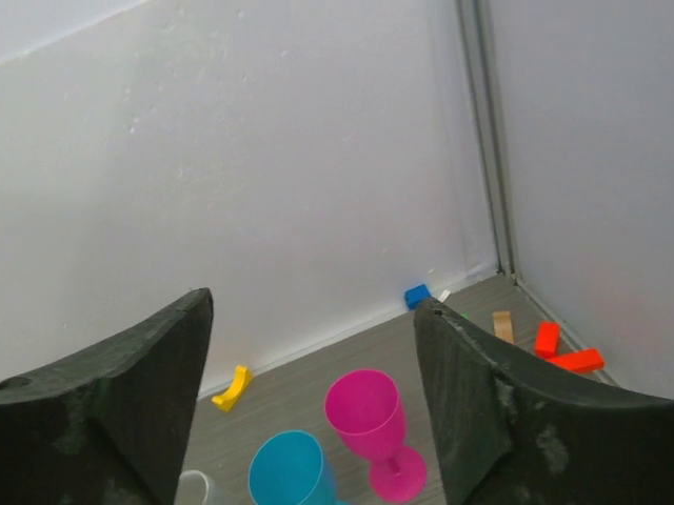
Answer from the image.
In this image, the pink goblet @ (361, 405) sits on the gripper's right.
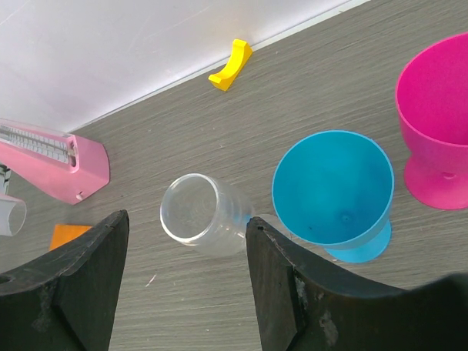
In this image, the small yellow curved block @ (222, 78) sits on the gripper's right.
